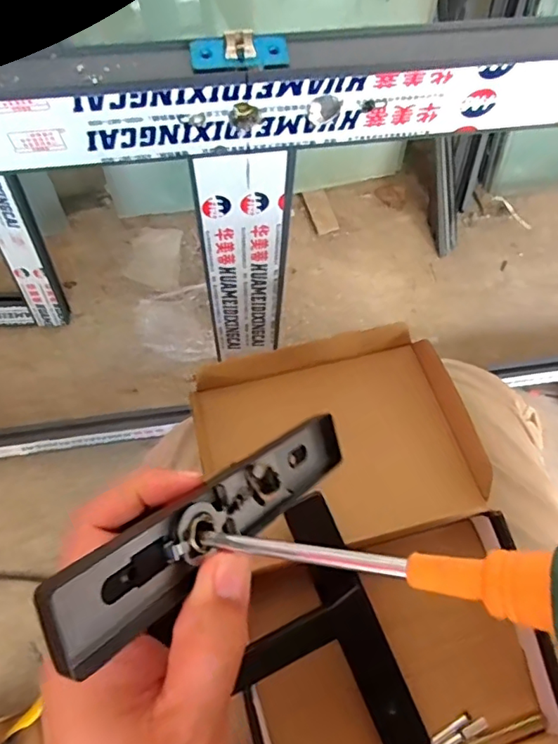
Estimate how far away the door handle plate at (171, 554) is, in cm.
23.1
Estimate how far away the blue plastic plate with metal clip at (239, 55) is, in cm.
31.2
